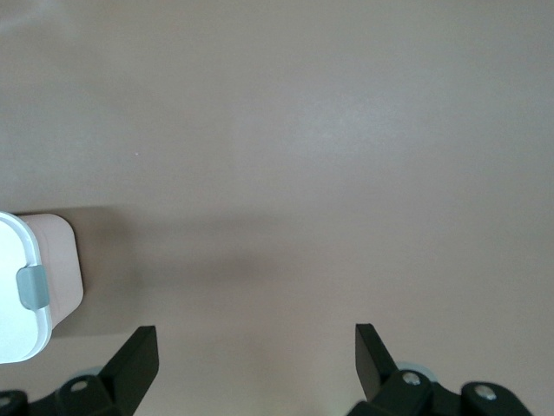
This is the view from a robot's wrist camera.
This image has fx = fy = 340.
| the surface at [287, 230] z-depth (centimetres) | 62.8 |
| the surface at [287, 230] distance from the surface at [242, 57] (centimetres) | 31.9 |
| nearer item, the surface at [419, 134] vs the surface at [419, 395] | surface at [419, 395] |
| distance camera to the surface at [14, 71] (centimetres) | 61.0 |
